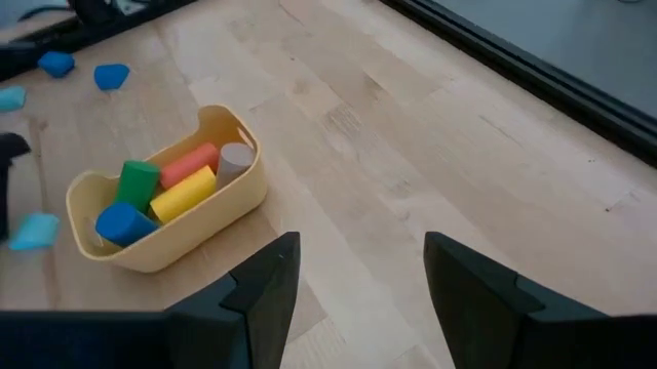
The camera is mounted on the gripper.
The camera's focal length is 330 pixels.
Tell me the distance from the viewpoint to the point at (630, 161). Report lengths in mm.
Roughly 288 mm.
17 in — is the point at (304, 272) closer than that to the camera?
Yes.
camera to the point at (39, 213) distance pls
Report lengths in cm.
Roughly 32.0 cm.
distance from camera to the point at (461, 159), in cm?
Roughly 31.3 cm.
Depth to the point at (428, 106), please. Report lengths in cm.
Roughly 35.6 cm.
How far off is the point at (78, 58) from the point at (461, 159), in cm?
Roughly 57.0 cm.
